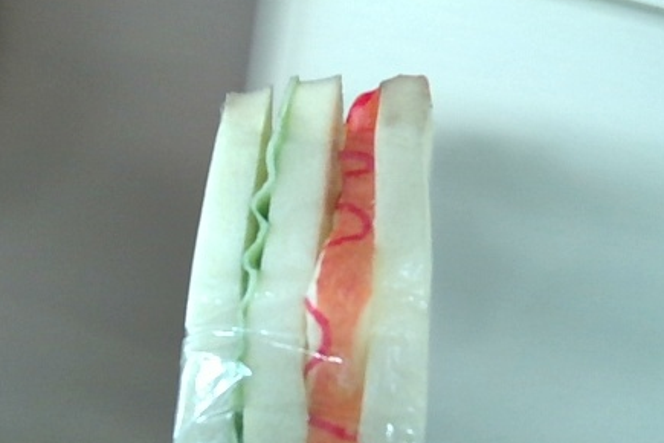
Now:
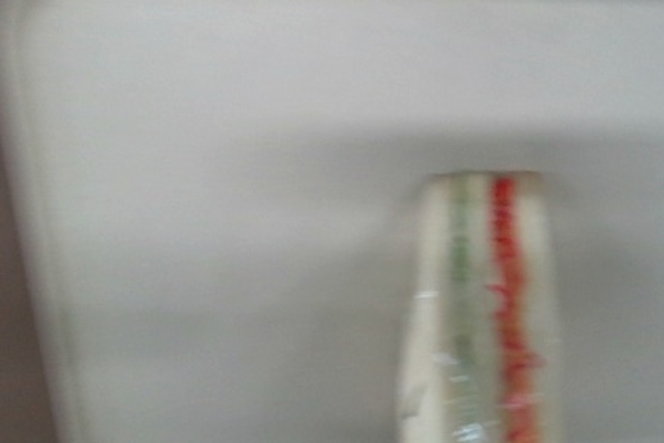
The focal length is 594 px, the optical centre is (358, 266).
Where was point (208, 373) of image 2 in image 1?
hidden
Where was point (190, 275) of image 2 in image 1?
hidden
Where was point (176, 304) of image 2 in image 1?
hidden
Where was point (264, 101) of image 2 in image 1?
[512, 103]
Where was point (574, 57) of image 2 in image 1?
out of view
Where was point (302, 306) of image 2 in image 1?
[480, 307]
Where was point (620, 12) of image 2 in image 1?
out of view
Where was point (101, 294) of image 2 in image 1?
hidden
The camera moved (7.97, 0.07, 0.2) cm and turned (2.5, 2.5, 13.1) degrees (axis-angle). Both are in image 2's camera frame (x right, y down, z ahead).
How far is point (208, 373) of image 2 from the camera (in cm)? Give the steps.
Match in image 1: hidden, so can't triangulate
Depth ≈ 30.8 cm
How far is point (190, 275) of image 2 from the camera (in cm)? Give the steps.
Match in image 1: hidden, so can't triangulate
Depth ≈ 28.8 cm
